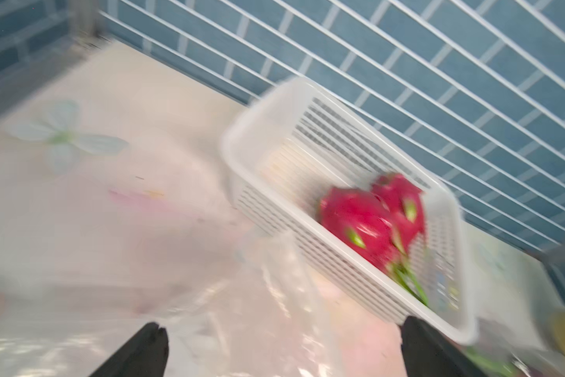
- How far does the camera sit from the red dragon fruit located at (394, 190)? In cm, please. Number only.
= 38.4
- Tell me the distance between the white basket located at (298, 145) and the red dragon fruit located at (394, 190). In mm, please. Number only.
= 192
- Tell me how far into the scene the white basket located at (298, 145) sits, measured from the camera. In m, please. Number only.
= 0.497
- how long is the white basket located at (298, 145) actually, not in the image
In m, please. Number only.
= 0.361
